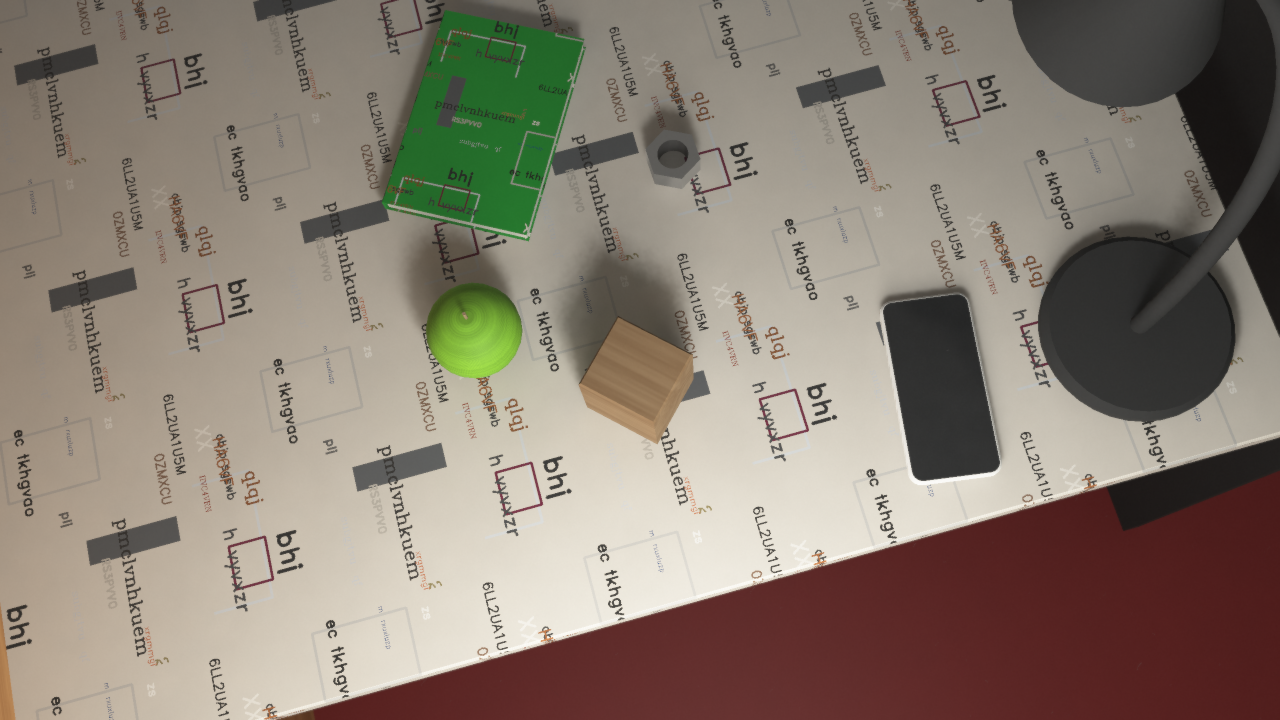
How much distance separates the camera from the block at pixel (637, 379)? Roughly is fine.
89 cm from the camera.

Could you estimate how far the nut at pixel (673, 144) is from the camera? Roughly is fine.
Approximately 100 cm.

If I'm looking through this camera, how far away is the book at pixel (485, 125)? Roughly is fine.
It's about 101 cm away.

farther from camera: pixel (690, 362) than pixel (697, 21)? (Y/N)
N.

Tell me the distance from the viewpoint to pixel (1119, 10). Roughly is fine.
Looks like 69 cm.

